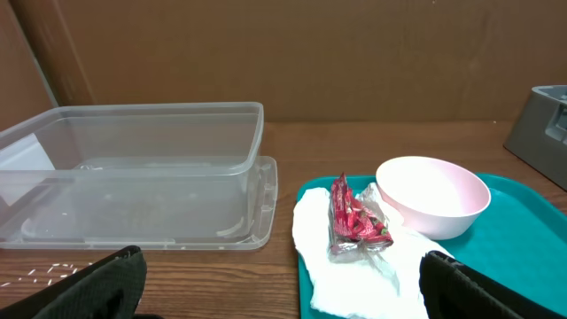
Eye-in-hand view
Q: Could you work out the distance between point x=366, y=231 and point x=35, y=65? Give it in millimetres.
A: around 721 millimetres
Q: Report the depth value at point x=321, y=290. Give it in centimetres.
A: around 24.9 centimetres
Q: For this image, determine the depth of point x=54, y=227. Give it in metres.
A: around 0.327 metres
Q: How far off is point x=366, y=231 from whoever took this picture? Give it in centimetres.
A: around 29.3 centimetres
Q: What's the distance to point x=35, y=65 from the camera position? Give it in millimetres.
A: around 590 millimetres
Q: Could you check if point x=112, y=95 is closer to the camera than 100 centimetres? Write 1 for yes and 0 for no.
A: 1
